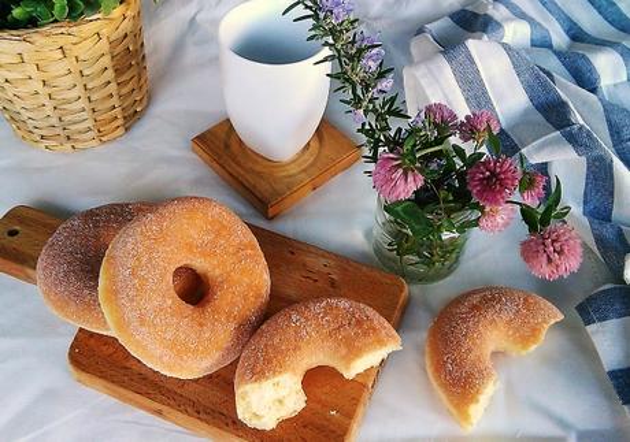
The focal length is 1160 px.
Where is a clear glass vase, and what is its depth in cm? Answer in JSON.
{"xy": [422, 252], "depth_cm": 67.3}
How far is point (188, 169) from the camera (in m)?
0.747
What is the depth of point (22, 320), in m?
0.668
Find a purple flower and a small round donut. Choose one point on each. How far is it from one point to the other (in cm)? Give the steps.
Purple flower: pixel (552, 252), depth ≈ 58.8 cm
Small round donut: pixel (158, 279), depth ≈ 60.7 cm
Gap in the image plane ≈ 20.3 cm
Depth gap = 60.7 - 58.8 = 1.9 cm
Total distance = √(gap in the image plane² + depth gap²) = √(20.3² + 1.9²) = 20.4 cm
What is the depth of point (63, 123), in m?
0.724
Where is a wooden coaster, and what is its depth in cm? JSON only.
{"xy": [273, 174], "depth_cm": 72.9}
